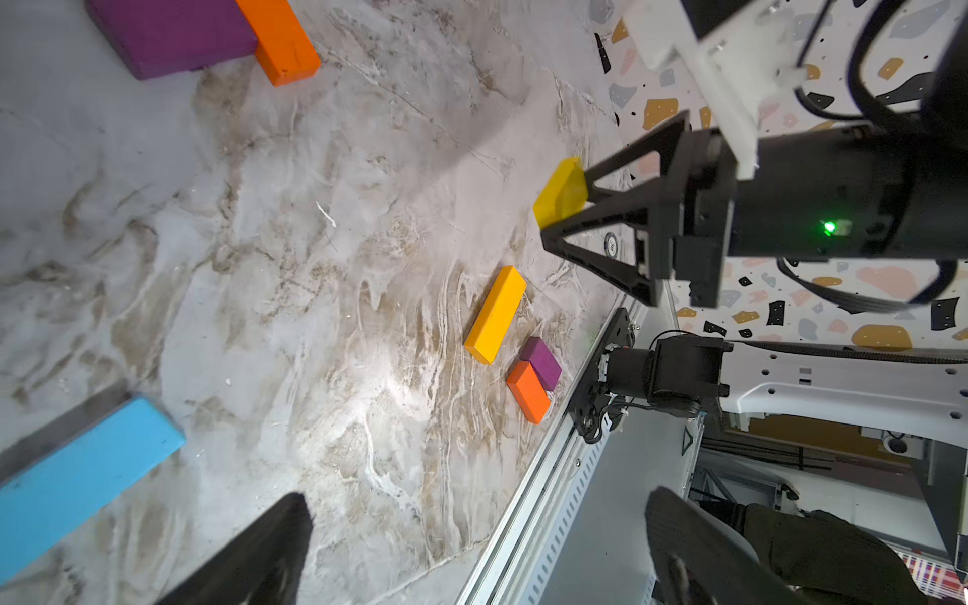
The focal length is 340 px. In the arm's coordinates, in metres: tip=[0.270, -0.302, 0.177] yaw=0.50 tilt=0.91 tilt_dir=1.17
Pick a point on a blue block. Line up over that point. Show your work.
Blue block: pixel (132, 439)
Where the gripper would land: (292, 411)
Offset right in the picture ≈ -0.070 m
Offset up in the picture ≈ 0.002 m
Picture right, in the arm's axes = (cos(yaw), sin(yaw)) = (cos(0.50), sin(0.50)) = (0.878, 0.479)
Picture up, in the arm's axes = (-sin(yaw), cos(yaw)) = (-0.479, 0.878)
Move = offset right * picture right + offset up * picture up = -0.070 * (0.878, 0.479) + 0.002 * (-0.479, 0.878) = (-0.062, -0.032) m
New position = tip + move = (0.270, -0.302) + (-0.062, -0.032) = (0.208, -0.334) m
Length of the move = sqrt((-0.062)^2 + (-0.032)^2) = 0.070 m
Already lined up (within 0.02 m)? 0.070 >= 0.02, so no
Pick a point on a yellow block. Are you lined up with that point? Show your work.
Yellow block: pixel (499, 309)
Where the gripper would land: (292, 411)
Offset right in the picture ≈ 0.171 m
Offset up in the picture ≈ 0.064 m
Picture right, in the arm's axes = (cos(yaw), sin(yaw)) = (cos(0.50), sin(0.50)) = (0.878, 0.479)
Picture up, in the arm's axes = (-sin(yaw), cos(yaw)) = (-0.479, 0.878)
Move = offset right * picture right + offset up * picture up = 0.171 * (0.878, 0.479) + 0.064 * (-0.479, 0.878) = (0.119, 0.138) m
New position = tip + move = (0.270, -0.302) + (0.119, 0.138) = (0.389, -0.164) m
Length of the move = sqrt(0.119^2 + 0.138^2) = 0.182 m
Lined up (within 0.02 m)? 0.182 >= 0.02, so no
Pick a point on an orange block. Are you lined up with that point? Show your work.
Orange block: pixel (522, 381)
Where the gripper would land: (292, 411)
Offset right in the picture ≈ 0.211 m
Offset up in the picture ≈ -0.004 m
Picture right, in the arm's axes = (cos(yaw), sin(yaw)) = (cos(0.50), sin(0.50)) = (0.878, 0.479)
Picture up, in the arm's axes = (-sin(yaw), cos(yaw)) = (-0.479, 0.878)
Move = offset right * picture right + offset up * picture up = 0.211 * (0.878, 0.479) + (-0.004) * (-0.479, 0.878) = (0.187, 0.098) m
New position = tip + move = (0.270, -0.302) + (0.187, 0.098) = (0.457, -0.204) m
Length of the move = sqrt(0.187^2 + 0.098^2) = 0.211 m
Lined up (within 0.02 m)? 0.211 >= 0.02, so no
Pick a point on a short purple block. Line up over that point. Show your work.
Short purple block: pixel (536, 354)
Where the gripper would land: (292, 411)
Offset right in the picture ≈ 0.233 m
Offset up in the picture ≈ 0.022 m
Picture right, in the arm's axes = (cos(yaw), sin(yaw)) = (cos(0.50), sin(0.50)) = (0.878, 0.479)
Picture up, in the arm's axes = (-sin(yaw), cos(yaw)) = (-0.479, 0.878)
Move = offset right * picture right + offset up * picture up = 0.233 * (0.878, 0.479) + 0.022 * (-0.479, 0.878) = (0.194, 0.131) m
New position = tip + move = (0.270, -0.302) + (0.194, 0.131) = (0.464, -0.171) m
Length of the move = sqrt(0.194^2 + 0.131^2) = 0.234 m
Already lined up (within 0.02 m)? 0.234 >= 0.02, so no
